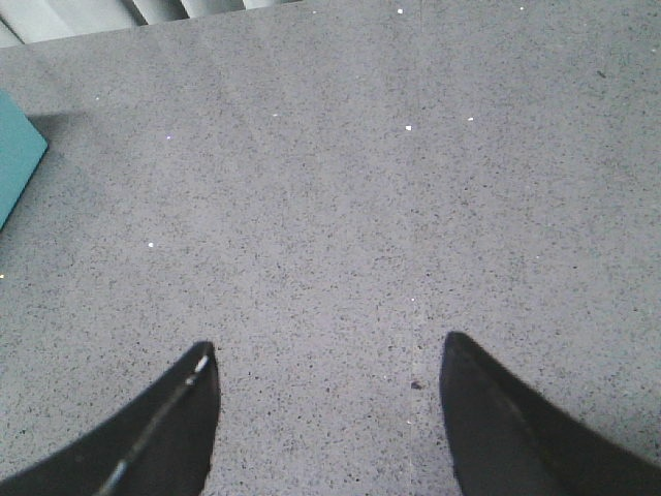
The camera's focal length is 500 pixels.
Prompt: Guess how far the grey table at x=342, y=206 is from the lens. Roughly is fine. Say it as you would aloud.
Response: Forty-six centimetres.

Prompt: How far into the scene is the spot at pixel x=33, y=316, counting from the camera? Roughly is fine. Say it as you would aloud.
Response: Forty-eight centimetres.

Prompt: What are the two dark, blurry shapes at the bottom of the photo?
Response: They are the fingers of the gripper.

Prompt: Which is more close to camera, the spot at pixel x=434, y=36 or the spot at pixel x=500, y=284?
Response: The spot at pixel x=500, y=284.

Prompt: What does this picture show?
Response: It shows a nearly empty grey speckled surface seen from above a gripper, with part of a teal object at the left edge.

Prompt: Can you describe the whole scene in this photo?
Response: A mostly bare grey speckled surface fills the view. Two dark, blurry gripper fingers reach in from the bottom edge, and part of a teal object shows at the left edge. Along the top, a pale strip can be seen beyond the far edge of the surface.

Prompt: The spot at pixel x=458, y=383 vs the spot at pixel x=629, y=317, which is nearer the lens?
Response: The spot at pixel x=458, y=383.

